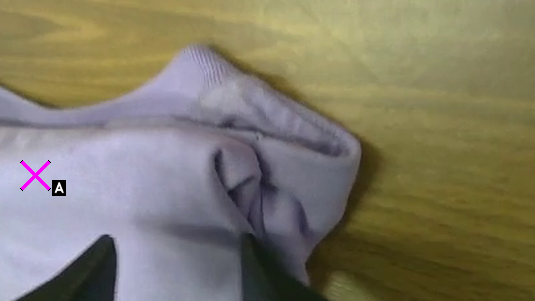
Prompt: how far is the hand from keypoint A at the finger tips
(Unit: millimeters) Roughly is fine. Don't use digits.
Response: Sixty-eight millimetres

